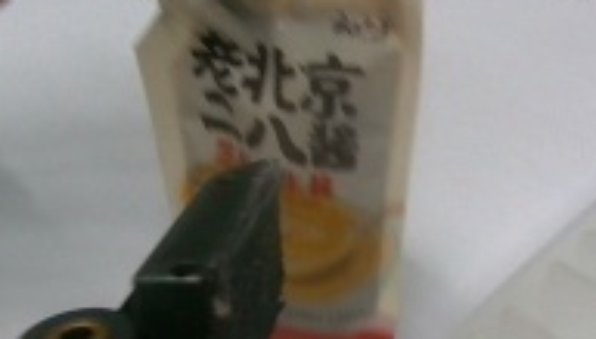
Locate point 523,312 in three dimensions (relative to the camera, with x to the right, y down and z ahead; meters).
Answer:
(0.079, 0.050, 0.228)

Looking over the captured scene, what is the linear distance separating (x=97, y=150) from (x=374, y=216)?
0.215 m

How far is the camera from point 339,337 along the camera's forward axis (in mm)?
259

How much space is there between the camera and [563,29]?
0.492 metres

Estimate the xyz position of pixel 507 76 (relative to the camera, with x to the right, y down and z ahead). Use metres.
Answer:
(0.142, -0.063, 0.444)

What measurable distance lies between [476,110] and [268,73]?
0.797ft

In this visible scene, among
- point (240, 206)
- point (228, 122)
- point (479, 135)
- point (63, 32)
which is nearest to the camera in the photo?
point (240, 206)

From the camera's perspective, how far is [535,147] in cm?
38.1

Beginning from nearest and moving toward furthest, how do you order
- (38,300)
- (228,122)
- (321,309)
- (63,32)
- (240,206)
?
(240,206), (228,122), (321,309), (38,300), (63,32)

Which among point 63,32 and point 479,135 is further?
point 63,32

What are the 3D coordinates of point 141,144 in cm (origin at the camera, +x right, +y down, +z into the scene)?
(-8.6, -1.4, 39.0)

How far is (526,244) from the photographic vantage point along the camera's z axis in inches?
12.68

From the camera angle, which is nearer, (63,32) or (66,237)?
(66,237)

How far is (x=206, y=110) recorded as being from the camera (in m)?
0.217

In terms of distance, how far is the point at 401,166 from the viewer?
0.682 feet

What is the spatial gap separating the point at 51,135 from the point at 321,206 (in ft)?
0.759

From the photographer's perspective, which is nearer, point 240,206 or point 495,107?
point 240,206

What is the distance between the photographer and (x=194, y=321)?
0.223 ft

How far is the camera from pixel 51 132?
0.399m

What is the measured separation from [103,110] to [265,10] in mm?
246

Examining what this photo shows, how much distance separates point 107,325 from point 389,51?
13.2 cm

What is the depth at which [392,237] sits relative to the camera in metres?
0.226

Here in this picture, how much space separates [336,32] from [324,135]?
32 mm
